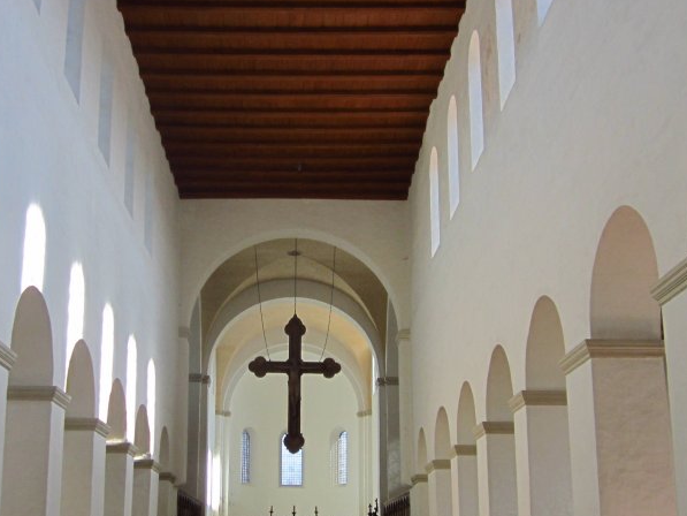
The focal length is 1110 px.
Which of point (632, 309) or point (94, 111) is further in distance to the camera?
point (94, 111)

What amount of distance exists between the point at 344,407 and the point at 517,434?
3188 cm

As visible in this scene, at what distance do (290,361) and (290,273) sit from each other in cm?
596

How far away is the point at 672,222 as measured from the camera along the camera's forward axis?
785 cm

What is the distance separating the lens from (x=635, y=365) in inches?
388

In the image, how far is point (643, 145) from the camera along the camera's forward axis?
8.47 m

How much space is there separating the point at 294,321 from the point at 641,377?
13626 millimetres

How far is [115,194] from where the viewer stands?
1596 cm

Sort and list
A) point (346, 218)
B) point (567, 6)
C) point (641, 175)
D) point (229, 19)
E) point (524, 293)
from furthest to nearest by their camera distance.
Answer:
point (346, 218)
point (229, 19)
point (524, 293)
point (567, 6)
point (641, 175)

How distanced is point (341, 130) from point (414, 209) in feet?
9.22

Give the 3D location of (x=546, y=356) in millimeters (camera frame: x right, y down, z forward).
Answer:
(2244, 1094, 12420)

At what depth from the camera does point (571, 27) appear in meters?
10.4

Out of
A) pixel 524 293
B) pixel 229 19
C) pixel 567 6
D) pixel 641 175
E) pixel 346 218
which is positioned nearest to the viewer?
pixel 641 175

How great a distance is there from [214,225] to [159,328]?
11.4 ft

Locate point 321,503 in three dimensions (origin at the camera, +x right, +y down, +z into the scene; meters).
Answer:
(-0.85, 9.60, 43.15)

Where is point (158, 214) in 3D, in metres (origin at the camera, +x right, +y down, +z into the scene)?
(-3.36, -0.78, 20.10)

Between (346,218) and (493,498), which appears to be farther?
(346,218)

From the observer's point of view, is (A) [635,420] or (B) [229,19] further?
(B) [229,19]

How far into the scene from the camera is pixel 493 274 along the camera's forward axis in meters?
14.2

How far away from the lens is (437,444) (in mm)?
19234

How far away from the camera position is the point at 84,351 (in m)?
13.9

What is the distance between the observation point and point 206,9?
15.8 metres

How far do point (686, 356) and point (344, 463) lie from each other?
3726 centimetres
